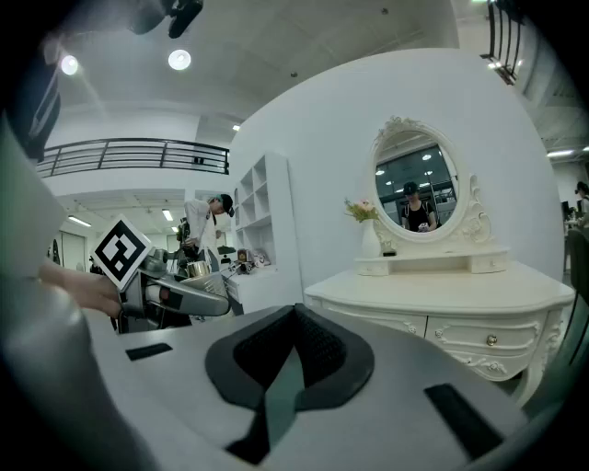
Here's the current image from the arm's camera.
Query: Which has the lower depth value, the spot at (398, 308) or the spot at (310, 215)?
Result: The spot at (398, 308)
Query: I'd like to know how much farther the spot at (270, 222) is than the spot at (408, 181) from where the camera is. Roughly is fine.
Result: Roughly 0.77 m
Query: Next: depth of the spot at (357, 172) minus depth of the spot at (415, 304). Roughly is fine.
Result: Roughly 0.53 m
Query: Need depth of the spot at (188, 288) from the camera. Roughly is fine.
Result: Roughly 0.14 m
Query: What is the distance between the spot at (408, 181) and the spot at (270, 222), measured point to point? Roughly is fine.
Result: Roughly 1.18 m
